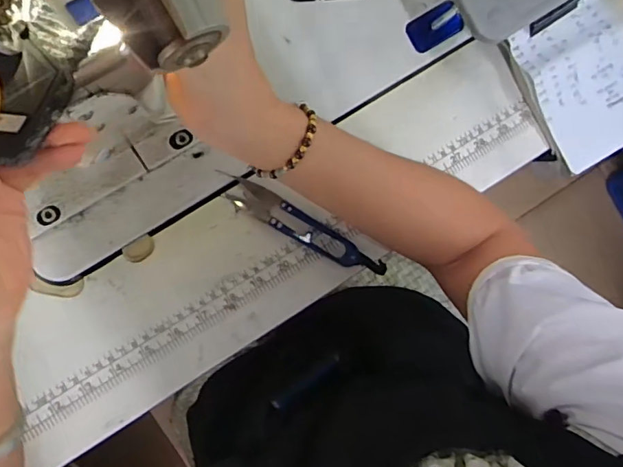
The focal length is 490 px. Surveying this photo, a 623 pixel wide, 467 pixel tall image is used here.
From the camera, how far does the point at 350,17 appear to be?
42.2 cm

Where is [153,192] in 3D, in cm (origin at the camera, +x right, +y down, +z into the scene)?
(-12.8, -3.3, 39.6)

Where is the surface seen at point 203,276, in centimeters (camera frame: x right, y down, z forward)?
(-8.8, 3.5, 40.0)

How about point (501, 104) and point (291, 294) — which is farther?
point (501, 104)

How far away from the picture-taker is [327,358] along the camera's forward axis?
458 millimetres

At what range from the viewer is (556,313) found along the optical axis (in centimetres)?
27.3

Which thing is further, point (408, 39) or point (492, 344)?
point (408, 39)

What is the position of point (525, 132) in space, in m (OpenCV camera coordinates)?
(0.198, -0.093, 0.448)

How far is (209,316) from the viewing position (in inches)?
15.66

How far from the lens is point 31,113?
198 mm

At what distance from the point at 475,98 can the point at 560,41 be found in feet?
0.302

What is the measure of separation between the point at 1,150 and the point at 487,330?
276 mm

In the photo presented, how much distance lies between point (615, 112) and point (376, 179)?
311 millimetres

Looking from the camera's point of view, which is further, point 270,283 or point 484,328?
point 270,283

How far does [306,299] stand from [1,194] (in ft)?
0.784

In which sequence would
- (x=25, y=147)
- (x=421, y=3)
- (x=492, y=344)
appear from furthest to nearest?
(x=421, y=3)
(x=492, y=344)
(x=25, y=147)

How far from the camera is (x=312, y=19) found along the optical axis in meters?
0.413

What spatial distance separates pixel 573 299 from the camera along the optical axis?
278 mm

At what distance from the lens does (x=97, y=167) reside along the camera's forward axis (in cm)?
37.5

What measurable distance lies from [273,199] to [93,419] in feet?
0.743

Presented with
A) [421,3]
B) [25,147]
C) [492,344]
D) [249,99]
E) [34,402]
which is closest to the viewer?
[25,147]

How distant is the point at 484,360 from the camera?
1.014 feet

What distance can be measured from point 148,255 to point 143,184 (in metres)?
0.057
